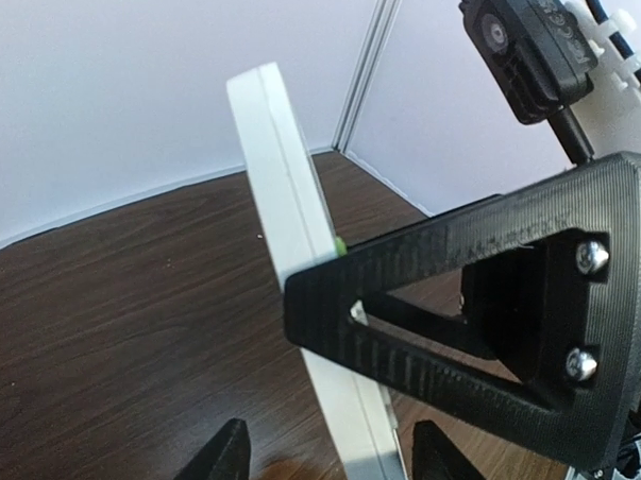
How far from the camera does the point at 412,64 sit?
0.654 m

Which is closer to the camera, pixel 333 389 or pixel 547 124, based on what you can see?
pixel 333 389

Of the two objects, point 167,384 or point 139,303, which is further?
point 139,303

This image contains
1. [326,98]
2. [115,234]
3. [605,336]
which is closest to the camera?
[605,336]

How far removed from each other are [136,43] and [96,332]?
1.203 ft

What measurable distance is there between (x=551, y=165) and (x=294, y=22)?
0.504 metres

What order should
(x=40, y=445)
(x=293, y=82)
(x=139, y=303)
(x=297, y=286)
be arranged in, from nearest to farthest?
1. (x=297, y=286)
2. (x=40, y=445)
3. (x=139, y=303)
4. (x=293, y=82)

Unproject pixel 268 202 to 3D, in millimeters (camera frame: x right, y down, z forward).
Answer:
(-12, -9, 80)

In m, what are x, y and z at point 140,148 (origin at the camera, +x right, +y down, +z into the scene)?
(-0.275, -0.142, 0.490)

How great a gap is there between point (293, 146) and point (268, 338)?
339 mm

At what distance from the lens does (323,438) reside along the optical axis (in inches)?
12.34

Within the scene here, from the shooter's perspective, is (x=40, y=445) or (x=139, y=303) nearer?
(x=40, y=445)

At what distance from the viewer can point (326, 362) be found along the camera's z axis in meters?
0.077

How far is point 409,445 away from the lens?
323mm

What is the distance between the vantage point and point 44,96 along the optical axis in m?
0.334

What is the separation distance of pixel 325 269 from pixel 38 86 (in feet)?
1.554

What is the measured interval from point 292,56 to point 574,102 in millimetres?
593

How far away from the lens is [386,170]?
0.784 m

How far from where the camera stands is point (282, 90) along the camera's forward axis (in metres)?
0.081

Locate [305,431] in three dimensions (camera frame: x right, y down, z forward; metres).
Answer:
(-0.015, 0.187, 0.314)

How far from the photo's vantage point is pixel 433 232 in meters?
0.063

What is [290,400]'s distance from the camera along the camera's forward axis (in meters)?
0.337

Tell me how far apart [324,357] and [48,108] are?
0.487m
